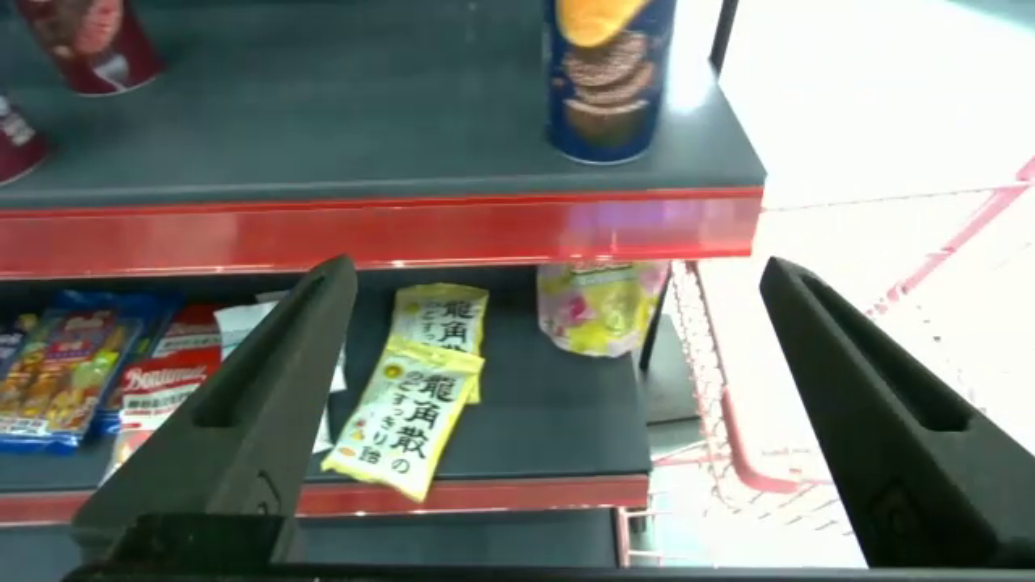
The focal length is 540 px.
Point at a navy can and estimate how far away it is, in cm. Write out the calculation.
Location: (608, 34)
Edge pixels: (549, 81), (663, 81)
Span in pixels = 663 - 549 = 114 px
Real span ≈ 5.8 cm
Depth = focal length × real span / span in pixels = 540 × 5.8 / 114 = 27.5 cm
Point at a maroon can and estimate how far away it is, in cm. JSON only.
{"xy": [88, 31], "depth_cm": 35.6}
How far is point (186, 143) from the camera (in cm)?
33.4
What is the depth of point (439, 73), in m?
0.390
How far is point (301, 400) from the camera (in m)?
0.094
